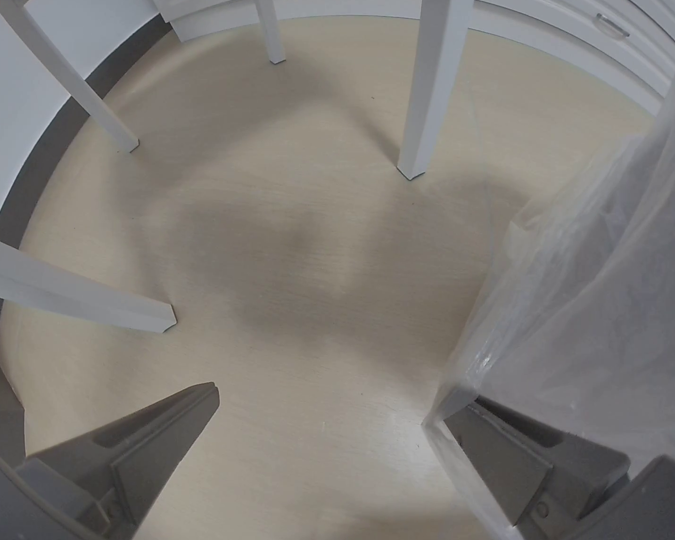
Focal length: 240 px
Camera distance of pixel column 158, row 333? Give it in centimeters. 23.5 centimeters, roughly.
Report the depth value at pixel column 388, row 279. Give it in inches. Close to 9.3 inches.
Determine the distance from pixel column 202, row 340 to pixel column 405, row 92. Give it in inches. About 17.2 inches, straight-line.
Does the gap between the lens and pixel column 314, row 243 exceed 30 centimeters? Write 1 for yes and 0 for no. 0
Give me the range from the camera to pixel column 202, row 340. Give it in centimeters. 23.0 centimeters from the camera.
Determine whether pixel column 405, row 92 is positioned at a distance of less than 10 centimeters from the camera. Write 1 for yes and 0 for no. 0
